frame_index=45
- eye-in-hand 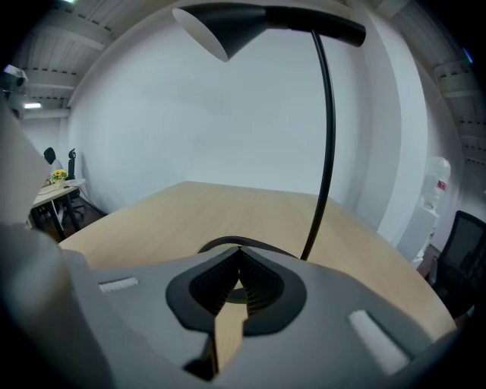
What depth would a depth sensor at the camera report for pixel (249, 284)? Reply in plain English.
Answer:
The distance between the camera and pixel (249, 284) comes out to 8.6 cm.
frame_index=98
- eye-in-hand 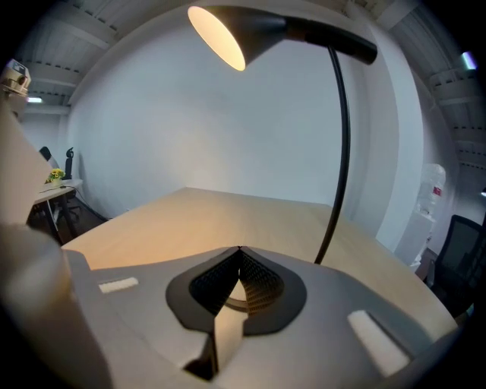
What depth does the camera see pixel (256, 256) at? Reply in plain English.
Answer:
From the viewpoint of this photo, pixel (256, 256) is 8.0 cm away.
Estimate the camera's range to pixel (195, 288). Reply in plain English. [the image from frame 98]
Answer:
Pixel (195, 288) lies at roughly 4.9 cm from the camera.
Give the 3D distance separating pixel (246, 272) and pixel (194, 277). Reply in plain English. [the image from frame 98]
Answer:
From pixel (246, 272) to pixel (194, 277) it is 5.0 cm.
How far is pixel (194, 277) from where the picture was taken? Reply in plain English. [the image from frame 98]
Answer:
From the lens, pixel (194, 277) is about 5.2 cm away.
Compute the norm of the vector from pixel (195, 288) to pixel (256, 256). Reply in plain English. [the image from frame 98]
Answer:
The actual distance between pixel (195, 288) and pixel (256, 256) is close to 4.8 cm.
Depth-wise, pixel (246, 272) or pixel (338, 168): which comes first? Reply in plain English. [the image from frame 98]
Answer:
Between pixel (246, 272) and pixel (338, 168), the one closer to the camera is pixel (246, 272).
